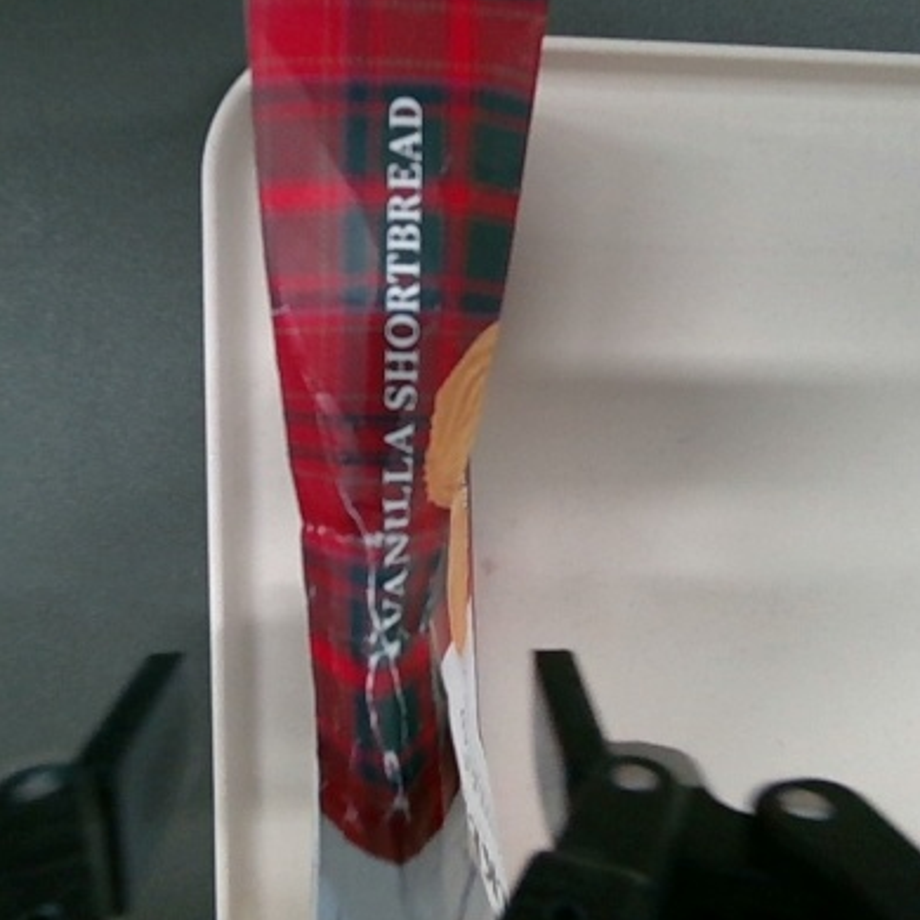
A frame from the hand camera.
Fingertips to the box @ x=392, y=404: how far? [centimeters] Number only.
6.9
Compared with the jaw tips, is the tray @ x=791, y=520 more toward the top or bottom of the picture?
top
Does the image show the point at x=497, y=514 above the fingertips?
yes
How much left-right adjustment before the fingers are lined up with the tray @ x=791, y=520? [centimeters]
right by 11.3
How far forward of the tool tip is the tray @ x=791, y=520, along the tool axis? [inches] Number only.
3.3
